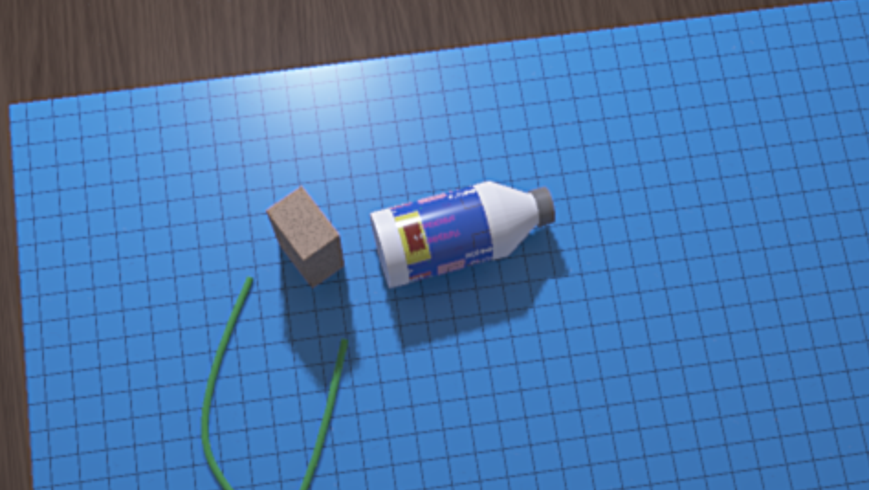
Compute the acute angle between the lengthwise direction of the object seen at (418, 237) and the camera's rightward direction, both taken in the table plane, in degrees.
17°.

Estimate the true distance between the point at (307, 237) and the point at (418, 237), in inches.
3 in.

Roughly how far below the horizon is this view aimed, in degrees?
72°.

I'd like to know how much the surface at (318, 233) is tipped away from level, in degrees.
1°.

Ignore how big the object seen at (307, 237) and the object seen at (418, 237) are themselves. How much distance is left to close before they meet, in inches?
1 in.

